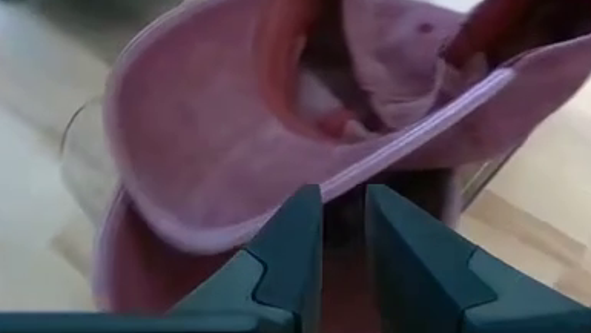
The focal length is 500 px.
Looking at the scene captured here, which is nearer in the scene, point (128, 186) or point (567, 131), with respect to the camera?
point (128, 186)

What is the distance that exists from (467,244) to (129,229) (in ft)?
0.537

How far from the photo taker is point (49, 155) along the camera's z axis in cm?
37.6

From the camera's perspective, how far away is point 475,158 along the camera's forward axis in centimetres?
23.1

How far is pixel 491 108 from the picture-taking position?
0.682 feet

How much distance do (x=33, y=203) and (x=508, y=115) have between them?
0.326 metres

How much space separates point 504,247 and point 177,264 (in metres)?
0.191

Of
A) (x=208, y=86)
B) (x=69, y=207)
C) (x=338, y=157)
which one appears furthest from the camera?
(x=69, y=207)

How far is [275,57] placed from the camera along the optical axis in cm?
27.0

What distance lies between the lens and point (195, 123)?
23.8cm

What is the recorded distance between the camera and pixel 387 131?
25.7 centimetres

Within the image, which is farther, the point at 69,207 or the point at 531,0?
the point at 69,207

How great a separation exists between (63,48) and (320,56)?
0.764ft

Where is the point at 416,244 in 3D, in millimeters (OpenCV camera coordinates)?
(18, 12, 76)

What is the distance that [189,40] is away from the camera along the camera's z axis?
0.821 feet

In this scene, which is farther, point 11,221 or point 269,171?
point 11,221

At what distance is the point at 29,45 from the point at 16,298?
0.664 feet

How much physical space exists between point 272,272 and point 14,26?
44.4 cm

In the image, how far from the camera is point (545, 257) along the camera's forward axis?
0.290 m

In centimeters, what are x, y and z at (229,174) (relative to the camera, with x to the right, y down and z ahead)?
(-2.9, 0.3, 22.0)

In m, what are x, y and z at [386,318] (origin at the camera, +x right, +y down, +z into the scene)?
(0.016, 0.027, 0.091)

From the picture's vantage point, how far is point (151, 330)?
0.034 metres

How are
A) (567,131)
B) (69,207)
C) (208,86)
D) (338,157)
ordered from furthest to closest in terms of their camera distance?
(69,207)
(567,131)
(208,86)
(338,157)
